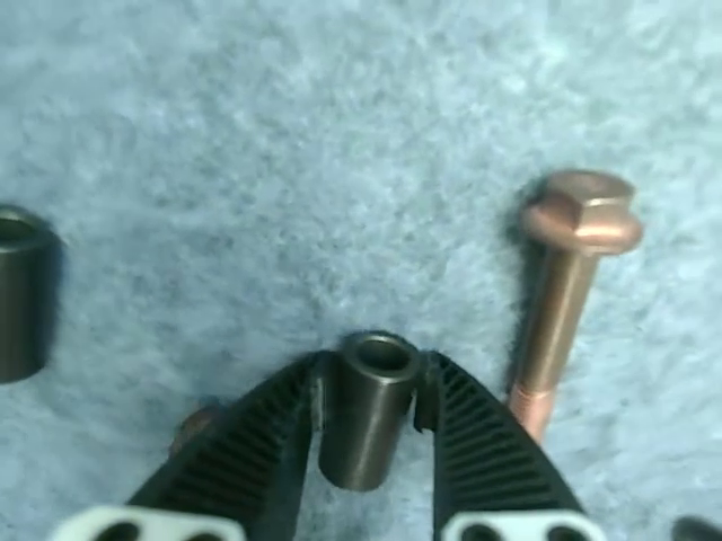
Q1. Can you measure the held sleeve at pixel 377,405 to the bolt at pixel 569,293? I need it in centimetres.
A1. Approximately 4.5 centimetres.

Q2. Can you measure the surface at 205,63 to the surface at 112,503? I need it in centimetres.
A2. Approximately 12.7 centimetres.

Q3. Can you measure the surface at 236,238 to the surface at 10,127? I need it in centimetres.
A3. Approximately 4.5 centimetres.

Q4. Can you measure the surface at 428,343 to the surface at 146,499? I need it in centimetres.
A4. Approximately 6.3 centimetres.

